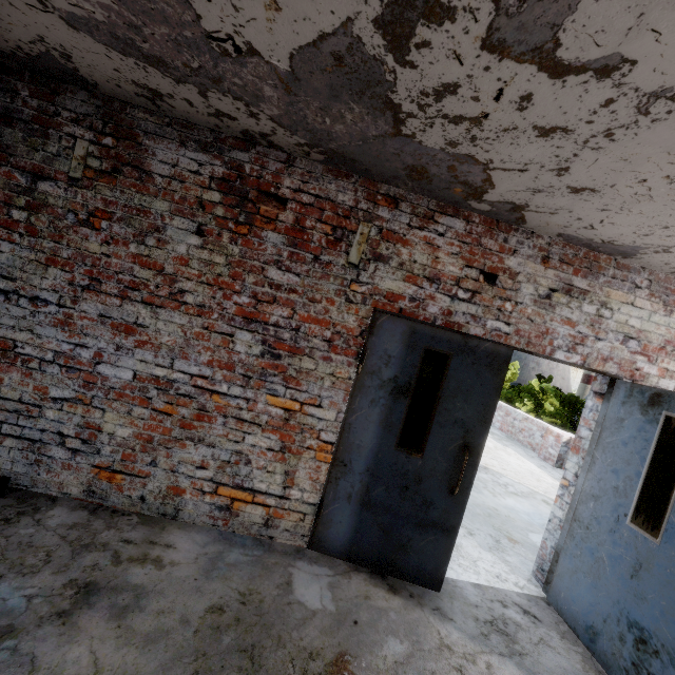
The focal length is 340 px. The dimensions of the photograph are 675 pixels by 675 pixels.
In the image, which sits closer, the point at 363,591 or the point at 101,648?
the point at 101,648

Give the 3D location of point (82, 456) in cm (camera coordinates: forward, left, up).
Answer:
(278, 210, -98)

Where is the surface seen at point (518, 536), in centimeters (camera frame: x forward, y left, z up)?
(423, -227, -249)

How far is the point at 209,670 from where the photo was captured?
6.01ft

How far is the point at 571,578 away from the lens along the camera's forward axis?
9.83 ft

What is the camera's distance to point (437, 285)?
114 inches

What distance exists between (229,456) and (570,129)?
3129mm

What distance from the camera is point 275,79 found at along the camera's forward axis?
1.87 metres

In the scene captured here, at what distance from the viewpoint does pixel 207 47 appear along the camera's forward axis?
69.6 inches

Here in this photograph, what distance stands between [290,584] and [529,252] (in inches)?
131

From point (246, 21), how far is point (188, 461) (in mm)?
2930

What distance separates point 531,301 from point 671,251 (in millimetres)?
1003

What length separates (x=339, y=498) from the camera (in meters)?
2.94

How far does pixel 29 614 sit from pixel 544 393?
40.3 m

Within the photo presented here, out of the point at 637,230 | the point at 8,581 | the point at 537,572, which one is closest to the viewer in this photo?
the point at 8,581

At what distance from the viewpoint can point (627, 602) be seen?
8.27ft

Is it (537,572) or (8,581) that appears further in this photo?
(537,572)

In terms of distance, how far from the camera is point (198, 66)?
6.37 ft

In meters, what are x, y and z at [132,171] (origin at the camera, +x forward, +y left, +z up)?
(2.64, 1.61, 1.30)

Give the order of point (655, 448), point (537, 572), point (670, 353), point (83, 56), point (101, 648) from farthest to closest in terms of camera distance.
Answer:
point (537, 572) → point (670, 353) → point (655, 448) → point (83, 56) → point (101, 648)

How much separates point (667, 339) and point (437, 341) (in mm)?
2212

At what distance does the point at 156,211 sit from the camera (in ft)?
8.79

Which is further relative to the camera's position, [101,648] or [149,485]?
[149,485]
